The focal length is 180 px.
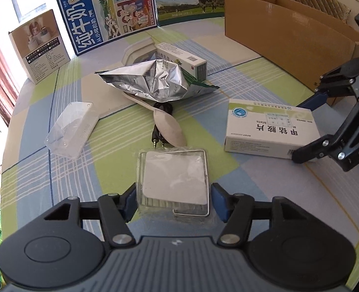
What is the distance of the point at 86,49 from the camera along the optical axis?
0.449 m

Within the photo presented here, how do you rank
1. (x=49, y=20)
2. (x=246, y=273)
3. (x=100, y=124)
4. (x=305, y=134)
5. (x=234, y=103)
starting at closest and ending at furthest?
1. (x=246, y=273)
2. (x=305, y=134)
3. (x=234, y=103)
4. (x=100, y=124)
5. (x=49, y=20)

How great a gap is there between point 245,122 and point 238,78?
0.139m

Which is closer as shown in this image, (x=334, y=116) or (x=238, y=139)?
(x=238, y=139)

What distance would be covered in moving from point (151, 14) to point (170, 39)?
0.157 m

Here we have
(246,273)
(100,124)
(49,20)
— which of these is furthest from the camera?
(49,20)

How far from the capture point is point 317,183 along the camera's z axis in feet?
0.548

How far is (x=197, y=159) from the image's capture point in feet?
0.495

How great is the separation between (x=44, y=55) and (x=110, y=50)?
19.5 cm

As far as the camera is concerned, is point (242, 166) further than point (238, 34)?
No

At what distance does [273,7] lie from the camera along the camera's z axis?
0.237 metres

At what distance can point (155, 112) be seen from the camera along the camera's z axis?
0.226 metres

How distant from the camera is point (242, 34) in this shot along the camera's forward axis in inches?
14.40

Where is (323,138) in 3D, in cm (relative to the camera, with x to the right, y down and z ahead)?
(14.1, -0.6, 14.0)

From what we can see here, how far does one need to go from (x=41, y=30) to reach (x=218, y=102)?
1.594 ft

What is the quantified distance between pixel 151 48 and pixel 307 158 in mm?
313

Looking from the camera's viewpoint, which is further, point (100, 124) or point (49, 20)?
point (49, 20)

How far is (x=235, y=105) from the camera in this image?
0.716 ft

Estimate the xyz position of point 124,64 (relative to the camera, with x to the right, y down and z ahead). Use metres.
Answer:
(-0.105, -0.155, 0.318)

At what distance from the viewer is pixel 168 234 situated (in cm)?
15.8

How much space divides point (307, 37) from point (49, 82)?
1.916ft

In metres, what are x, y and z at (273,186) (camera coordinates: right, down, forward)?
(0.100, 0.044, 0.175)

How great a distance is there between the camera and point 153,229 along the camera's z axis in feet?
0.533
